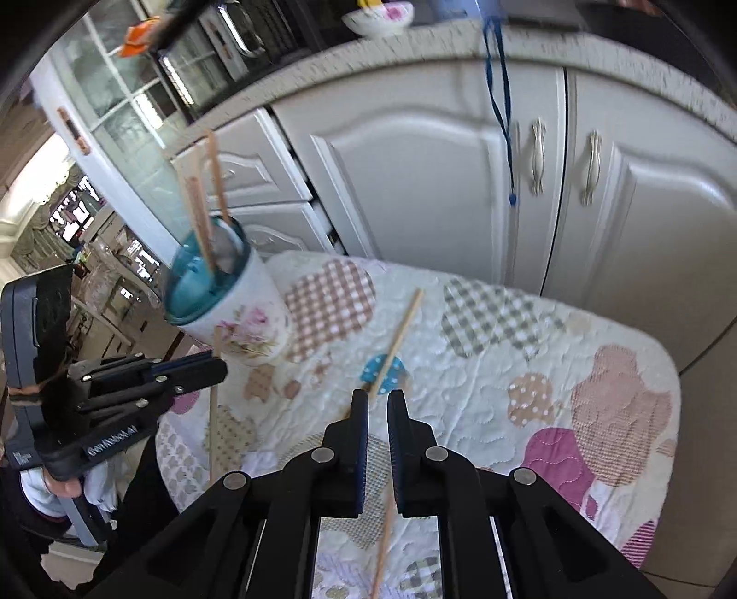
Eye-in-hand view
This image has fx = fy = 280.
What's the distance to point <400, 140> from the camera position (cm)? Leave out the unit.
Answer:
34.4
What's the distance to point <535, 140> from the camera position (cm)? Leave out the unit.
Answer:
24.0
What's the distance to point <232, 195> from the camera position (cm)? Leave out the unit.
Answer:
60.5
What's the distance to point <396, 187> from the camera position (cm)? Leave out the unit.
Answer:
42.9
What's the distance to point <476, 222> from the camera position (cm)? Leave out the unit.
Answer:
41.6
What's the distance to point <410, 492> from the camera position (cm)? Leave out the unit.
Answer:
7.0
